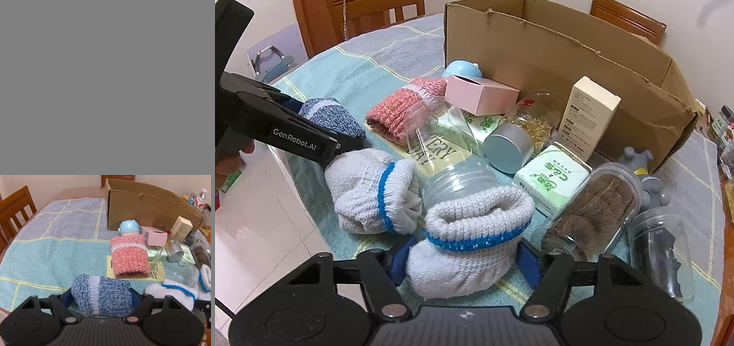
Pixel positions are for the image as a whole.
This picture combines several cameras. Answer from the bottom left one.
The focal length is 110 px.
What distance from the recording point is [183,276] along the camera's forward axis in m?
0.179

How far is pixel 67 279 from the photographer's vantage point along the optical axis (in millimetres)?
169

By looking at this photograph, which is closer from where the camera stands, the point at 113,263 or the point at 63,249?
the point at 113,263

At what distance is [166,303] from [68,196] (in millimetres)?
590

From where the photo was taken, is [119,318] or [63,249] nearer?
[119,318]

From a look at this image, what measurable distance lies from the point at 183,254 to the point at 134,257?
0.128m

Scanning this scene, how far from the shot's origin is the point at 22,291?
14.6cm

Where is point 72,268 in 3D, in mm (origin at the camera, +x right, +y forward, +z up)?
(-60, 184, -15)

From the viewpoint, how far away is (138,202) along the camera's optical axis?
0.189m

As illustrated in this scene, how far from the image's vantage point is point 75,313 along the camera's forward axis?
0.437ft

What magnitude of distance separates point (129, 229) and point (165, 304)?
166 millimetres

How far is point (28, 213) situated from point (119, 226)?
1727mm

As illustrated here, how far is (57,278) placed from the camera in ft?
0.552

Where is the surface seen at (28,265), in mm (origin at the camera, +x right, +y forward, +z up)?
(-164, 182, -10)

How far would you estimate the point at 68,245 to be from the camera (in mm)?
221

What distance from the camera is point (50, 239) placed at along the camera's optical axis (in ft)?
0.754

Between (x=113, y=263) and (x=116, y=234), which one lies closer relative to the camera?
(x=113, y=263)
